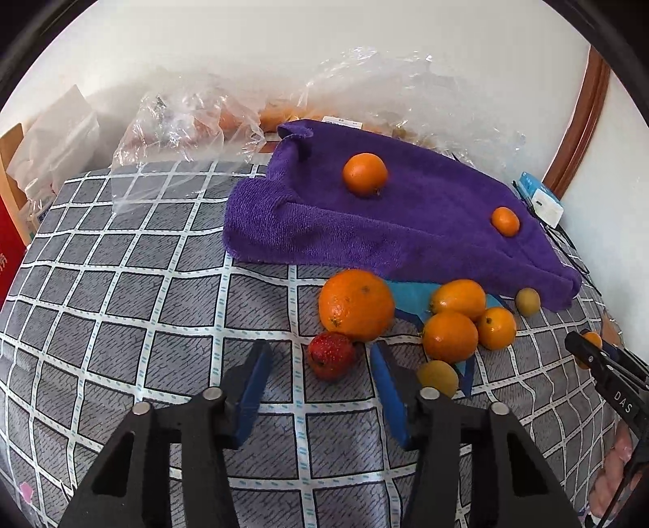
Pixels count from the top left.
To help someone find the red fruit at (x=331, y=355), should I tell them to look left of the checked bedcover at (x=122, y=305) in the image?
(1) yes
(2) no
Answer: 2
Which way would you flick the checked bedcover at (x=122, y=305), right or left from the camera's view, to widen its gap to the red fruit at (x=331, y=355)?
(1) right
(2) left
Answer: 2
